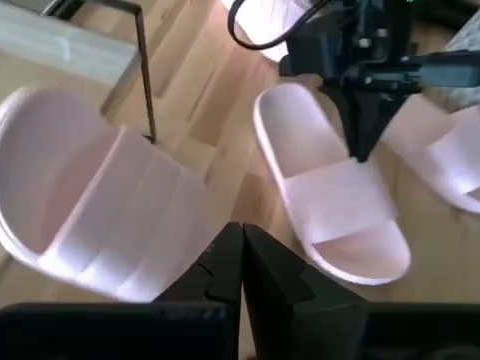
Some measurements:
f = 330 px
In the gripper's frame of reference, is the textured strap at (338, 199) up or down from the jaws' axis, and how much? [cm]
6.4cm down
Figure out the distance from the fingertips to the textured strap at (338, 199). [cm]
~22.3cm
